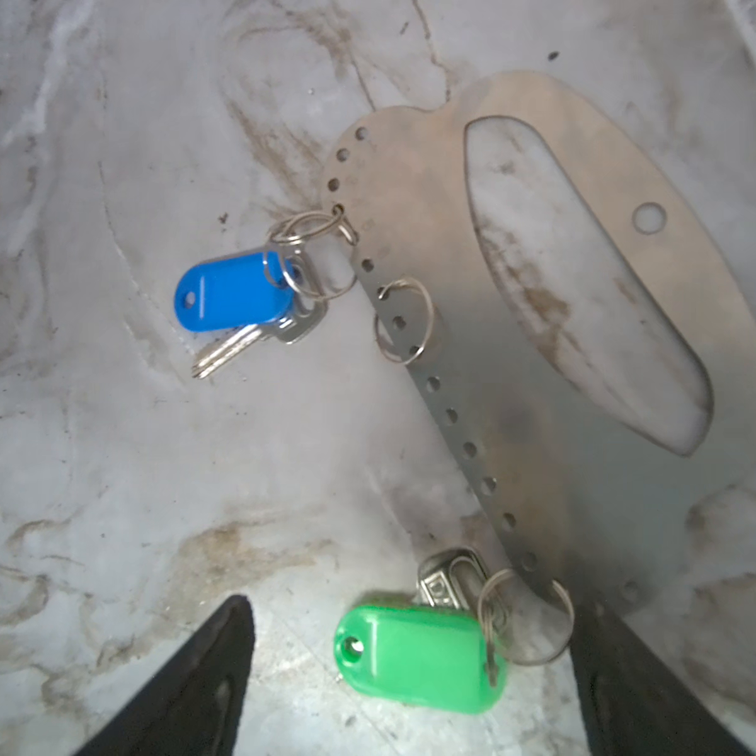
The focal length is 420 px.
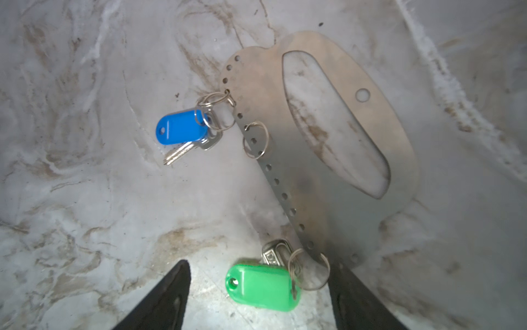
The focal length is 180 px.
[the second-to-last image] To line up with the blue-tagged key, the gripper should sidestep left.
